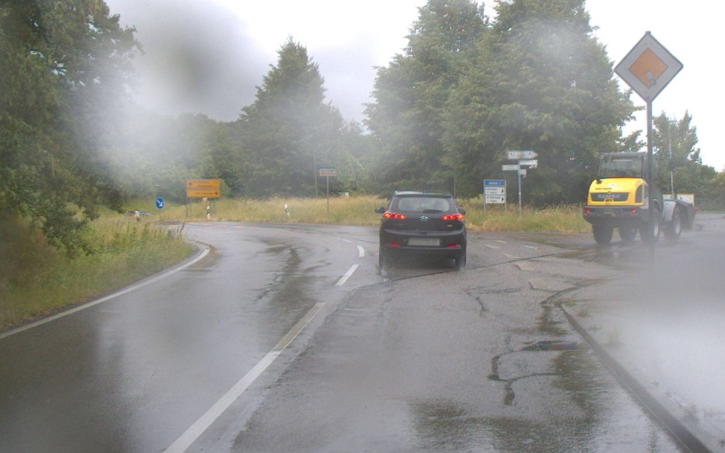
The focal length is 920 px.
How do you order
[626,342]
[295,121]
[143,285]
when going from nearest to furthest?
1. [626,342]
2. [143,285]
3. [295,121]

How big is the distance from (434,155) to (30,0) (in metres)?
39.0

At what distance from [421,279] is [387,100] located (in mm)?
35569

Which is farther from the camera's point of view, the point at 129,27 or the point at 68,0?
the point at 129,27

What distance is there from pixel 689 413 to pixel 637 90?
5.52m

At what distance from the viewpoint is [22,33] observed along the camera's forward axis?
459 inches

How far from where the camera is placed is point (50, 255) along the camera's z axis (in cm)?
1874

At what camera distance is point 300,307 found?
1243 cm

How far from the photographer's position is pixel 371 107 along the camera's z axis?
51.3 metres

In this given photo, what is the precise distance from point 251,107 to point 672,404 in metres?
63.6

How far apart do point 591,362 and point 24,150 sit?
23.4 ft

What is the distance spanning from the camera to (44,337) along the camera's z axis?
33.8ft

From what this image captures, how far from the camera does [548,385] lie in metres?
7.61

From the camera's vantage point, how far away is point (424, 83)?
1951 inches

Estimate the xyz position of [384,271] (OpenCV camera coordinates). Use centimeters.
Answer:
(42, 80, 1722)

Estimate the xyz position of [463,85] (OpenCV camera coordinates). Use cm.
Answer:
(463, -621, 4223)

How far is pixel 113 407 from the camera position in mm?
7024

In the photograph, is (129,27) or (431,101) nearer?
(129,27)

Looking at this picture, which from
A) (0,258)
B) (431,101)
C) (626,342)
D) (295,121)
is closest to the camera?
(626,342)

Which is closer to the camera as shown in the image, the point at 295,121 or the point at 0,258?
the point at 0,258

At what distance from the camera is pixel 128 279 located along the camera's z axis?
16.1 meters

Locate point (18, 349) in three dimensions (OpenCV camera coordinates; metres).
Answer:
(-3.48, 1.18, 9.70)

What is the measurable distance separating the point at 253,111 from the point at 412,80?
68.8ft
